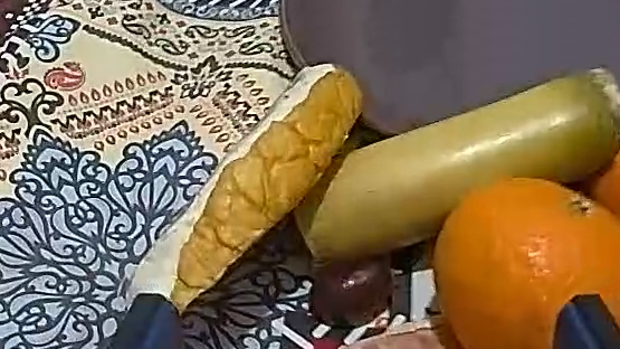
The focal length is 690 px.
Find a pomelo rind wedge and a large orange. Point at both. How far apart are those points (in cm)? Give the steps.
Pomelo rind wedge: at (265, 195), depth ≈ 18.8 cm
Large orange: at (537, 274), depth ≈ 16.6 cm
Difference in the image plane ≈ 7.3 cm
Depth difference = 18.8 − 16.6 = 2.2 cm
Distance = √(difference in the image plane² + depth difference²) = √(7.3² + 2.2²) = 7.6 cm
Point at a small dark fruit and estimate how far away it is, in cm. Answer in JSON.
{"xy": [350, 285], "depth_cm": 21.2}
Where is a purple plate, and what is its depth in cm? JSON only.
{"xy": [486, 12], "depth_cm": 33.3}
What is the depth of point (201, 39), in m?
0.303
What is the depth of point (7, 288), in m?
0.190
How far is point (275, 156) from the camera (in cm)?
19.4
